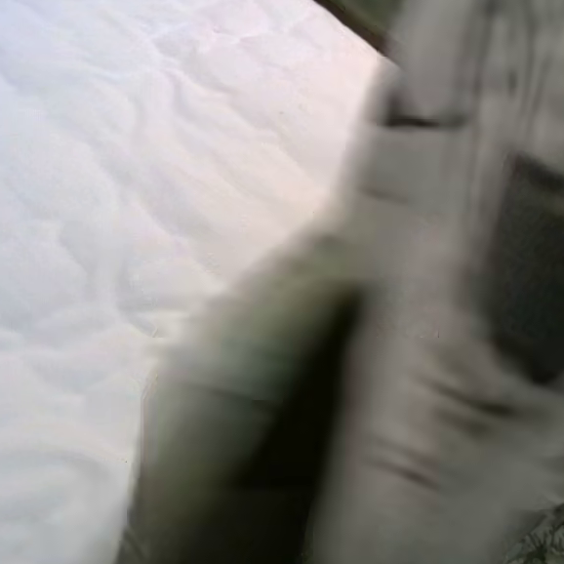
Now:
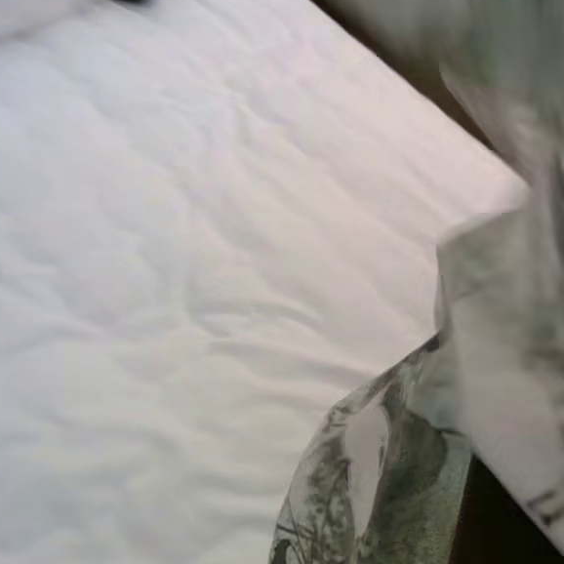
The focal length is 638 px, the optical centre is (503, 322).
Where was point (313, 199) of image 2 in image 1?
[262, 174]
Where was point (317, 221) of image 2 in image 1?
[267, 200]
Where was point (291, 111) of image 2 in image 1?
[234, 76]
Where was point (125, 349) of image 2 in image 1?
[45, 357]
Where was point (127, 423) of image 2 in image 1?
[49, 443]
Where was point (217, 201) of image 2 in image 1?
[150, 181]
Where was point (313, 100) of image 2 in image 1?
[259, 63]
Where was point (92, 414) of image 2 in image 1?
[6, 435]
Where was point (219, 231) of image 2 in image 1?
[153, 215]
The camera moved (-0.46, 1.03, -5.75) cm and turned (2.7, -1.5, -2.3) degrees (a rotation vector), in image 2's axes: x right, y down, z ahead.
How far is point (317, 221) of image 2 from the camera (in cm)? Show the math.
Match in image 1: (267, 200)
Lens distortion: small
Corrected for the turn = (267, 200) rotated by (-2.7, 1.5, 2.3) degrees = (292, 223)
Disparity in x = 292 − 317 = -25 px
Pixels from centre = 292 − 503 = -211 px
Depth = (focal length × move right − pixels from centre × move ahead) / disparity = (638 × (-0.46) − (-211) × (-5.75)) / (-25) = (-293.48 − 1213.25) / (-25) = -1506.73 / (-25) = 60.3 cm
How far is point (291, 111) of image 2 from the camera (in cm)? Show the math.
Match in image 1: (234, 76)
Lens distortion: small
Corrected for the turn = (234, 76) rotated by (-2.7, 1.5, 2.3) degrees = (267, 102)
Disparity in x = 267 − 291 = -24 px
Pixels from centre = 267 − 503 = -236 px
Depth = (focal length × move right − pixels from centre × move ahead) / disparity = (638 × (-0.46) − (-236) × (-5.75)) / (-24) = (-293.48 − 1357) / (-24) = -1650.48 / (-24) = 68.8 cm
